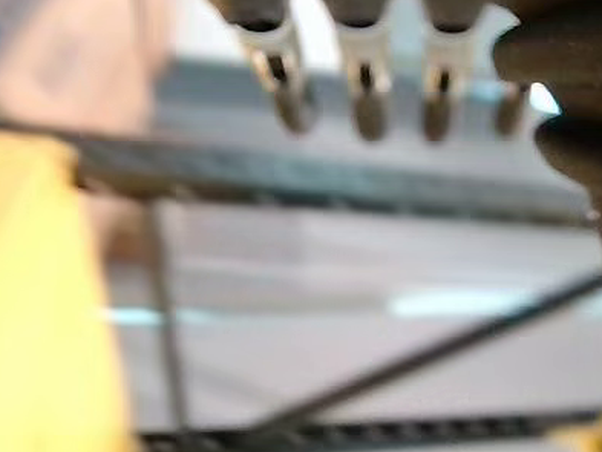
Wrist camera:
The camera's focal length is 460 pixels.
The surface at x=558, y=88 sits 2.5 in from the camera.
Comparing the surface at x=601, y=207 with the surface at x=356, y=0, the nearer to the camera is the surface at x=601, y=207.
In camera coordinates, the surface at x=588, y=129 has a depth of 2.5 in.
The surface at x=533, y=32 is at a depth of 2.5 in.
The distance from the surface at x=601, y=207 to the surface at x=558, y=88 is 0.9 in.
